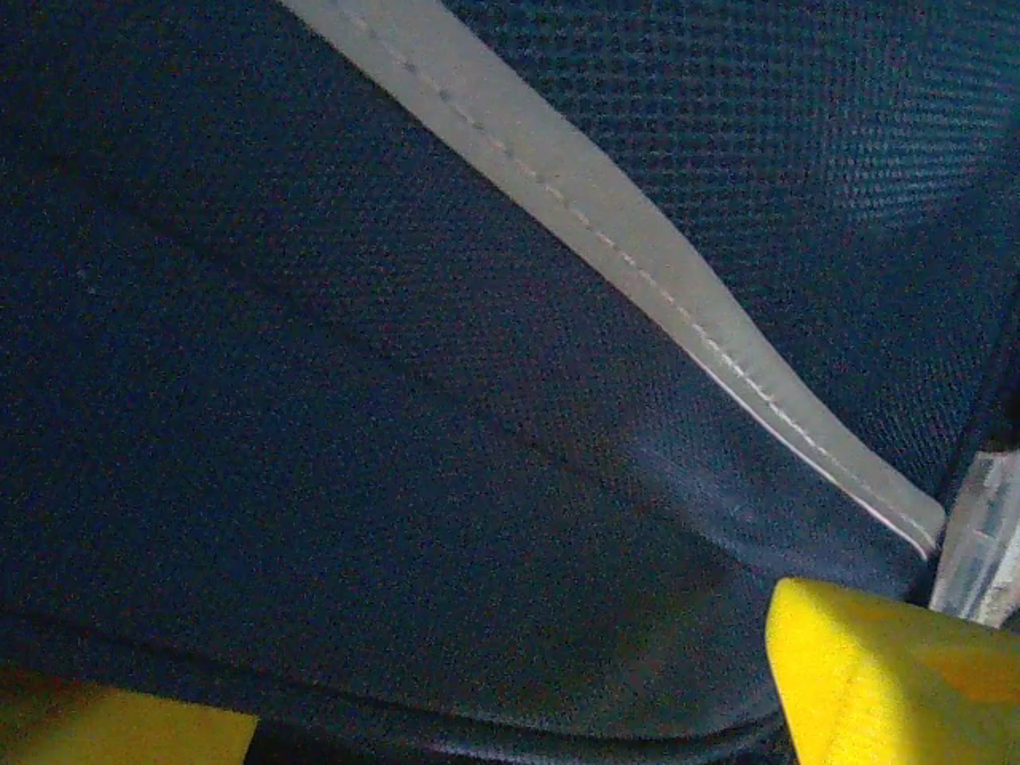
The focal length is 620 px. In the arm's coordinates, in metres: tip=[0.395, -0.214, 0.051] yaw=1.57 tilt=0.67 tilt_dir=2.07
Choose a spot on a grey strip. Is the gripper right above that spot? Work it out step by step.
Grey strip: at (411, 47)
Spot straight below the gripper: (518, 609)
Gap right in the image ≈ -0.019 m
Gap up in the image ≈ 0.073 m
Image right, in the arm's axes = (cos(yaw), sin(yaw)) = (cos(1.57), sin(1.57)) = (0.001, 1.000)
Image up, in the arm's axes = (-sin(yaw), cos(yaw)) = (-1.000, 0.001)
Move = gap right · image right + gap up · image up = -0.019 · (0.001, 1.000) + 0.073 · (-1.000, 0.001) = (-0.073, -0.019) m
Goal = tip + move = (0.395, -0.214) + (-0.073, -0.019) = (0.322, -0.233) m
Distance to move = √((-0.073)² + (-0.019)²) = 0.075 m
Lined up (within 0.02 m)? 0.075 ≥ 0.02, so no
